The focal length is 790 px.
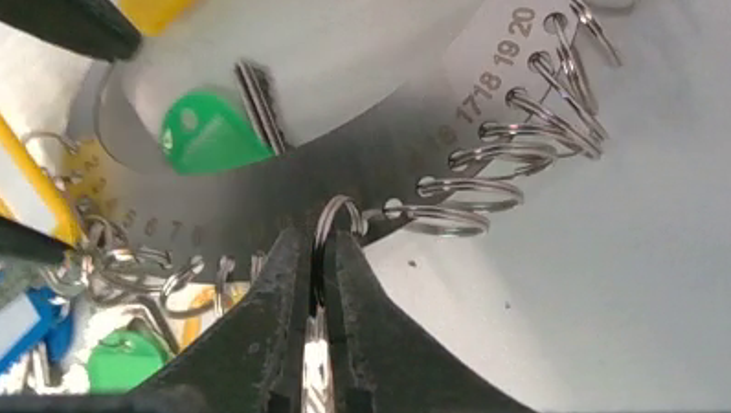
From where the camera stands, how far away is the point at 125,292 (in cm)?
18.3

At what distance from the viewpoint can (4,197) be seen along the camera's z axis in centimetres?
19.2

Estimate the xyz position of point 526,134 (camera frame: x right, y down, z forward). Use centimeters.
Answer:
(3.1, -1.4, 15.6)

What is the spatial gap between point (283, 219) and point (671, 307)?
3.49 inches

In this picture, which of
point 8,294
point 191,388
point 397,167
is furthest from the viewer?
point 8,294

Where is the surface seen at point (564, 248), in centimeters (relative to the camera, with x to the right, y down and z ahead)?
(4.5, 0.9, 18.4)

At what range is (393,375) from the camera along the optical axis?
0.083m

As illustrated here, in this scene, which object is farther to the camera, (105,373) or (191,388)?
(105,373)

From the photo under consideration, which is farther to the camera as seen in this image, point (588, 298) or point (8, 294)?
point (8, 294)

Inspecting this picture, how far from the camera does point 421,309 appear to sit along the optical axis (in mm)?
193

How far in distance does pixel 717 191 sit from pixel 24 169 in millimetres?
156

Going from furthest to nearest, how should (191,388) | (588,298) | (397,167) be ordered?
1. (588,298)
2. (397,167)
3. (191,388)

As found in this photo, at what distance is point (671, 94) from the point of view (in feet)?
0.576

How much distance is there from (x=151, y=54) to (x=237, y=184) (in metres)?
0.049

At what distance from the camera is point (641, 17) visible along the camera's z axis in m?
0.175

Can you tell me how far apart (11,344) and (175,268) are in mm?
70

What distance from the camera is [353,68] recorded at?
190 millimetres

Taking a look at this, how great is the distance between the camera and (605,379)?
0.609ft

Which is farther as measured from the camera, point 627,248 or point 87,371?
point 87,371

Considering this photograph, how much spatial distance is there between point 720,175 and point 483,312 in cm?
6.1

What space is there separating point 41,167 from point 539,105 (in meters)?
0.119

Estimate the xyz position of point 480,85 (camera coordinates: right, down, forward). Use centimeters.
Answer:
(2.3, -2.5, 16.2)

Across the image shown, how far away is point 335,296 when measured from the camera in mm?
109
